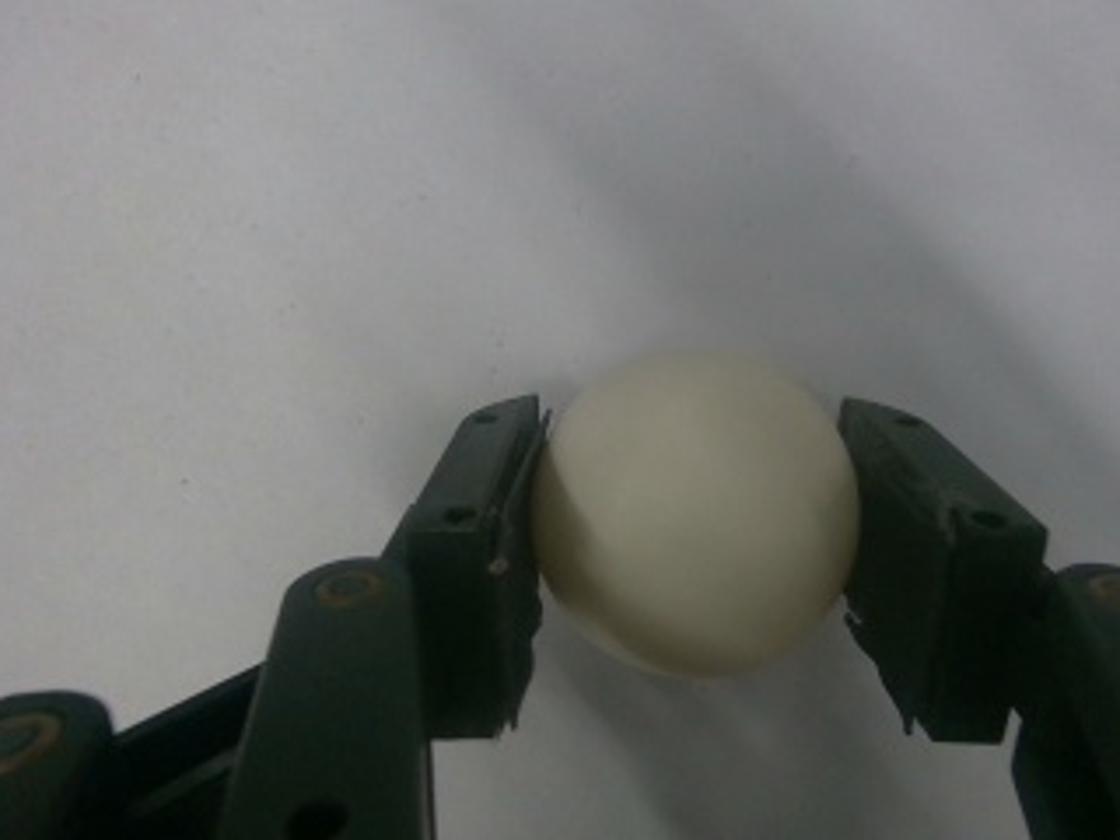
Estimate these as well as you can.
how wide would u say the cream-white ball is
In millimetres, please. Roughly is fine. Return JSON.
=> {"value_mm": 36}
